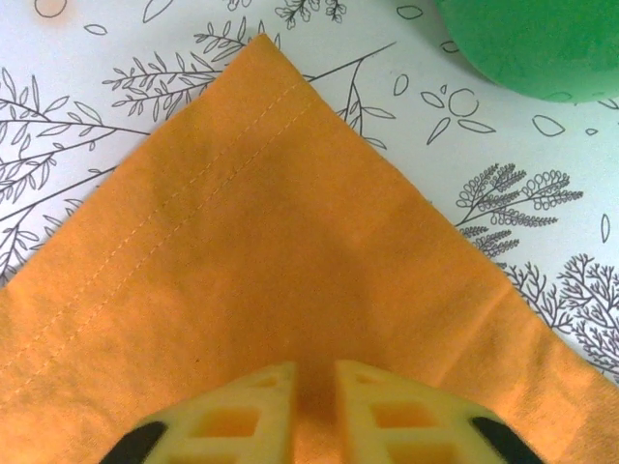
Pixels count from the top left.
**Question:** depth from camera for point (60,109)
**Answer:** 101 mm.

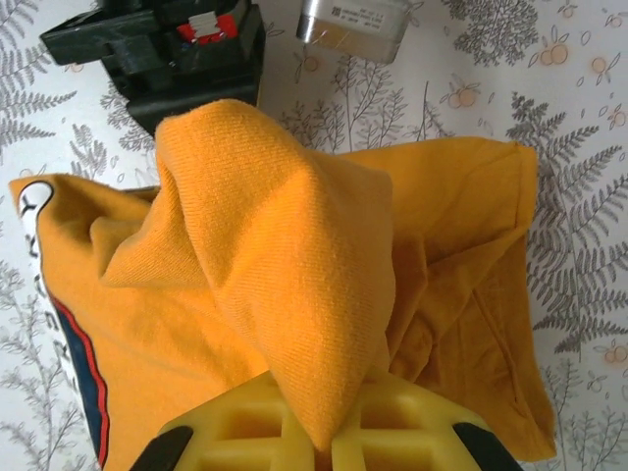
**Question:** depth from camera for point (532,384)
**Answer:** 217 mm.

